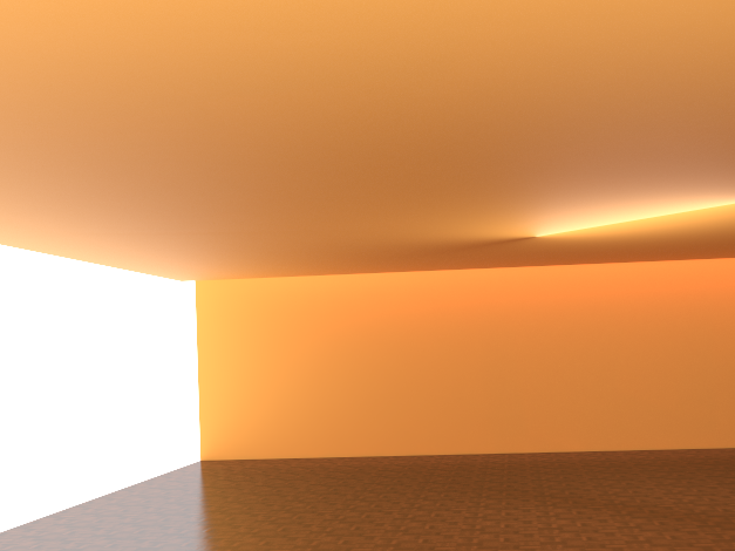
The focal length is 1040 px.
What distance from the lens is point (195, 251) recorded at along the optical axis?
7110 mm

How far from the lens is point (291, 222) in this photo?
572 centimetres

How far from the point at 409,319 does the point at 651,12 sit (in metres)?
7.62

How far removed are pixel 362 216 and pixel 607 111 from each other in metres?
2.43

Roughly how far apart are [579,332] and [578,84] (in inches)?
273

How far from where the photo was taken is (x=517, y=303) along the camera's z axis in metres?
9.74

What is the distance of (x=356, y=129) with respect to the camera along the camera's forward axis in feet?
11.2

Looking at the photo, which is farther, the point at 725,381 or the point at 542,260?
the point at 725,381

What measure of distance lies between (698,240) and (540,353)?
2541 millimetres

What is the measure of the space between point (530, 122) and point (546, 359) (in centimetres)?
650

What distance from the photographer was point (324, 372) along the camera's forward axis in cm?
995

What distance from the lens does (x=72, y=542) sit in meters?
5.70

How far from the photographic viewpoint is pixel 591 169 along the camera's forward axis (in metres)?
4.31

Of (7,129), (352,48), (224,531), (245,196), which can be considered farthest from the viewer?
(224,531)

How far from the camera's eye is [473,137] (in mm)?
3609

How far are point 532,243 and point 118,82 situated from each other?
4.84 m

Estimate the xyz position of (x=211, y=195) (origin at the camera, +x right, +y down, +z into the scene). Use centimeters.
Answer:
(-70, -36, 470)

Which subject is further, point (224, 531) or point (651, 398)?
point (651, 398)

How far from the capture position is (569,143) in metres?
3.76

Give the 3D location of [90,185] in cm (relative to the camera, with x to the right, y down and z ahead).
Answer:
(-114, -37, 436)

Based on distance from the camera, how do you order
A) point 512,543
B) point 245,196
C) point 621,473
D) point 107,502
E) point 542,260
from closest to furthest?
1. point 245,196
2. point 512,543
3. point 107,502
4. point 621,473
5. point 542,260

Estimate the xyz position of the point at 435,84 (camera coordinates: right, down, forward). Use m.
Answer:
(0.19, -0.52, 2.89)
